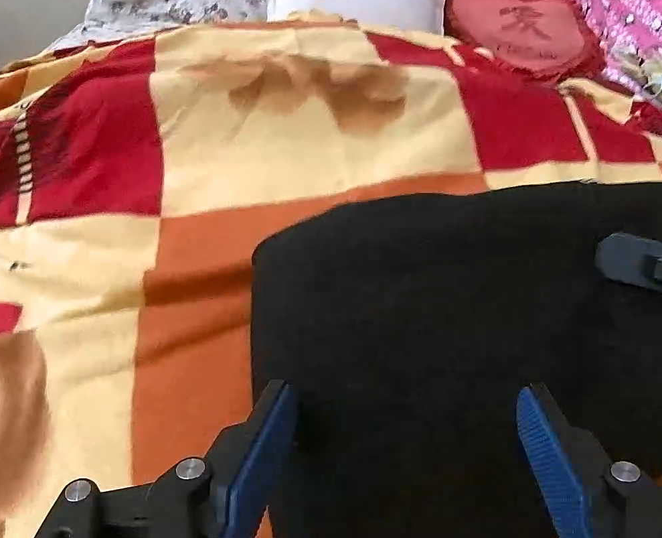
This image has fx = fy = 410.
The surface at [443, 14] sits 30 inches from the camera.
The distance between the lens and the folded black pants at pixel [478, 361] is 5 inches.
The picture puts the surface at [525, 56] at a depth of 30 inches.
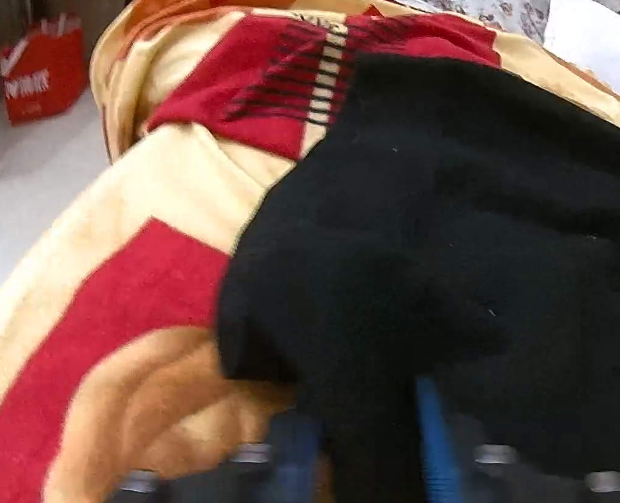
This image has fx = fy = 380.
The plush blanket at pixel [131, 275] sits 6 inches from the camera.
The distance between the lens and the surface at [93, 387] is 5 inches.
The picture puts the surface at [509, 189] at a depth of 7 inches.
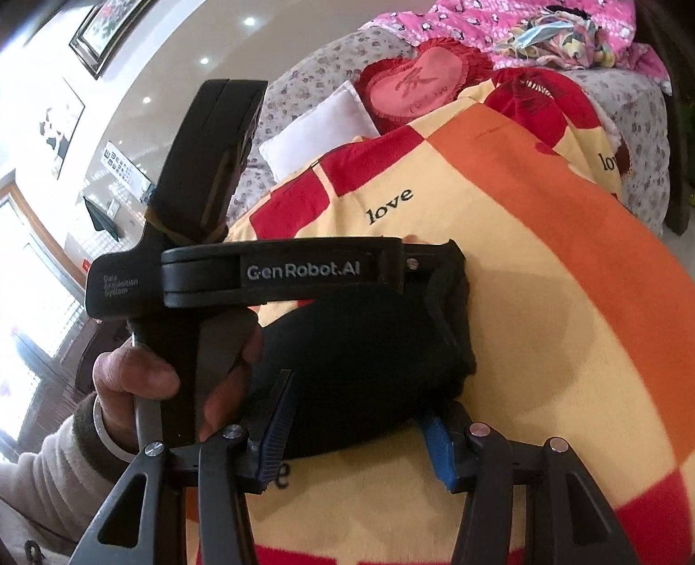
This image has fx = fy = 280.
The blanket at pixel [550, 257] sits 4 inches from the camera.
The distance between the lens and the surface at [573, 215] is 5 inches.
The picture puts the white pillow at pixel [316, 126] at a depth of 31 inches.
